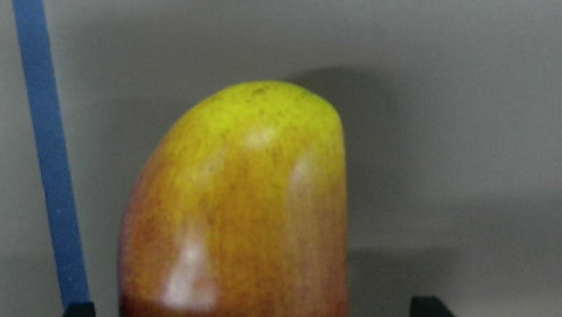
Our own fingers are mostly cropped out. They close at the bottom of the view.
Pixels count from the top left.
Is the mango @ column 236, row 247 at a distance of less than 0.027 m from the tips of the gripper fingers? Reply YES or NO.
NO
